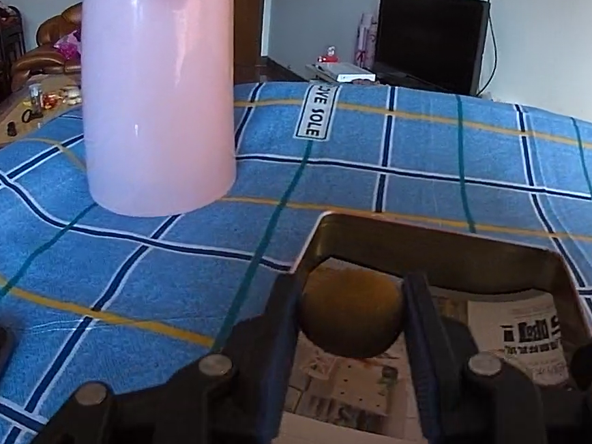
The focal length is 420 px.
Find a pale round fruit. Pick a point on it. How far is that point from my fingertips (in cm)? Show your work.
Where the fingertips would meet: at (349, 289), depth ~ 13.1 cm
Pale round fruit: at (352, 309), depth ~ 10.4 cm
Forward = object depth - fingertip depth = 10.4 - 13.1 = -2.7 cm
Right of the fingertips ~ 0.1 cm
Down from the fingertips ~ -0.2 cm
Distance = sqrt(forward**2 + right**2 + down**2) = sqrt((-2.7)**2 + 0.1**2 + (-0.2)**2) = 2.7 cm
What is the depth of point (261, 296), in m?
0.235
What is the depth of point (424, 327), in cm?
9.2
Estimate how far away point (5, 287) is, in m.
0.195
